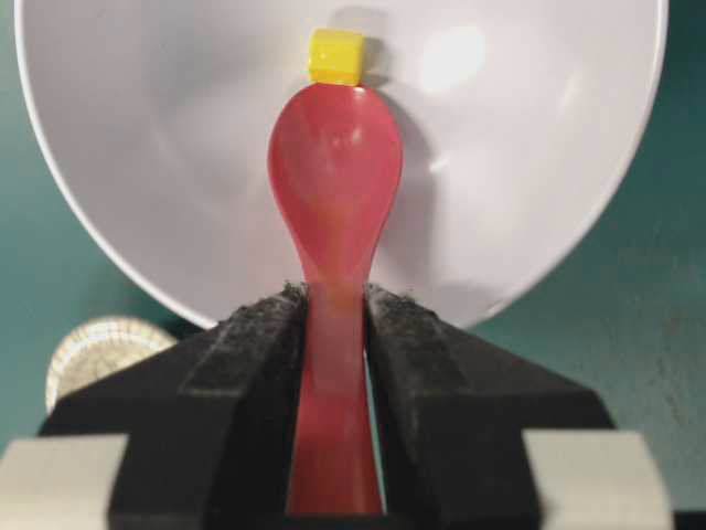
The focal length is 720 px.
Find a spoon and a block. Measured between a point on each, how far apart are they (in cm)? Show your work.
Spoon: at (335, 166), depth ≈ 18.8 cm
Block: at (335, 56), depth ≈ 20.5 cm
Gap across the image ≈ 3.4 cm
Depth gap = 20.5 - 18.8 = 1.7 cm
Total distance = √(gap across the image² + depth gap²) = √(3.4² + 1.7²) = 3.8 cm
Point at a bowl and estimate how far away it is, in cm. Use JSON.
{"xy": [552, 209], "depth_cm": 17.8}
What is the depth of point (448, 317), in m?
0.178
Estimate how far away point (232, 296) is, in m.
0.194
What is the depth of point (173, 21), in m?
0.207
